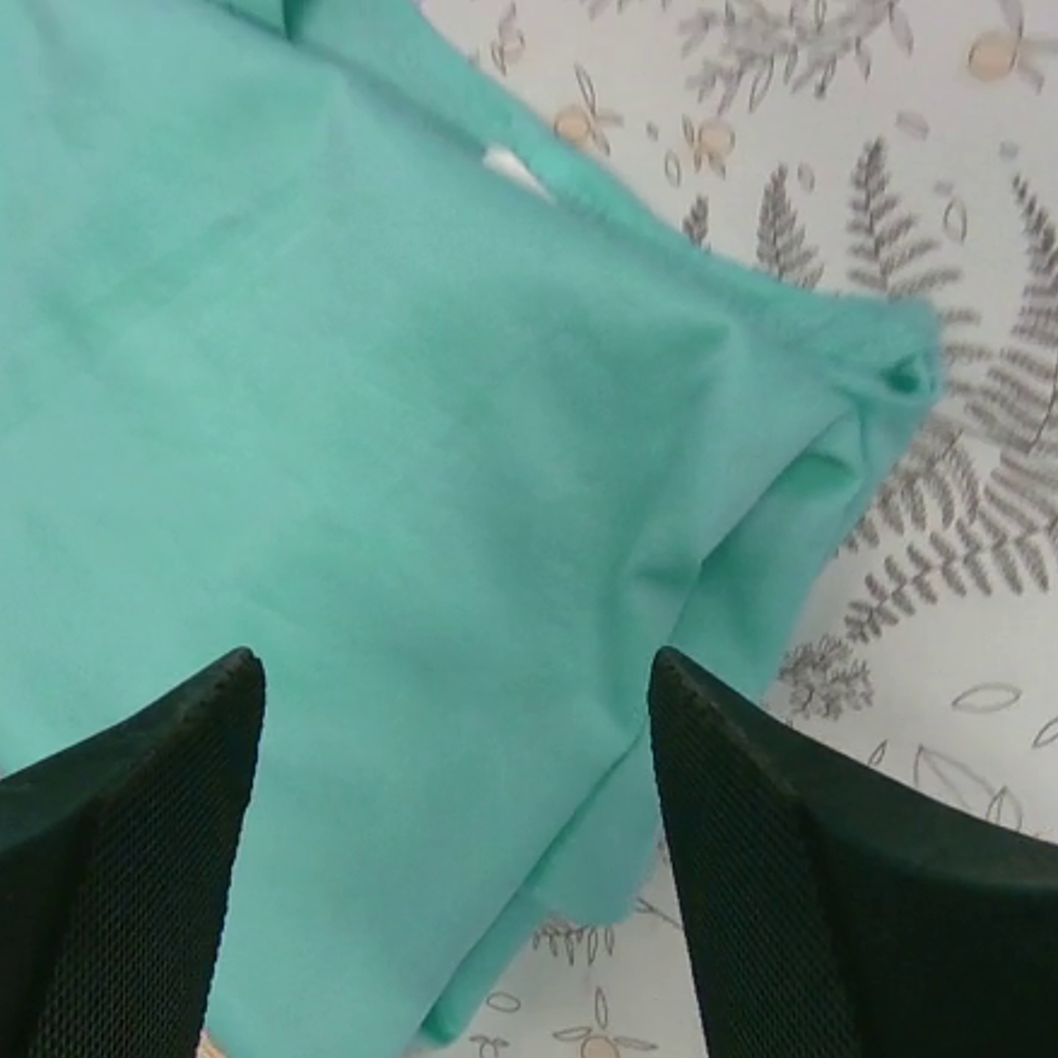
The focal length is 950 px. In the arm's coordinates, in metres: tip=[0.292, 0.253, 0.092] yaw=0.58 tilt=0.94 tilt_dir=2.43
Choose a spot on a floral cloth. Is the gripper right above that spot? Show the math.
Floral cloth: pixel (986, 138)
Going straight down, the gripper lands at: (555, 640)
Offset right in the picture ≈ 0.087 m
Offset up in the picture ≈ 0.104 m
Picture right, in the arm's axes = (cos(yaw), sin(yaw)) = (cos(0.58), sin(0.58)) = (0.836, 0.548)
Picture up, in the arm's axes = (-sin(yaw), cos(yaw)) = (-0.548, 0.836)
Move = offset right · picture right + offset up · picture up = 0.087 · (0.836, 0.548) + 0.104 · (-0.548, 0.836) = (0.016, 0.135) m
Goal = tip + move = (0.292, 0.253) + (0.016, 0.135) = (0.308, 0.388) m
Length of the move = √(0.016² + 0.135²) = 0.136 m
Lined up (within 0.02 m)? 0.136 ≥ 0.02, so no
